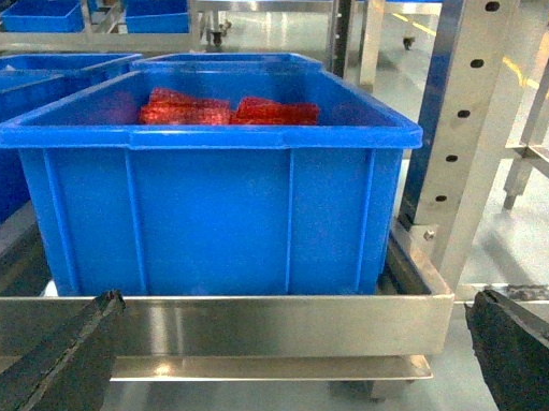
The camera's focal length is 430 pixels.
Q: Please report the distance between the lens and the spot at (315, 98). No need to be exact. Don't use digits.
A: Seventy-nine centimetres.
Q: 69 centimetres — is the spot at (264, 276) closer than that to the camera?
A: Yes.
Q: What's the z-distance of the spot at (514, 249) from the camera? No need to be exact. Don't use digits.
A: One hundred four centimetres.
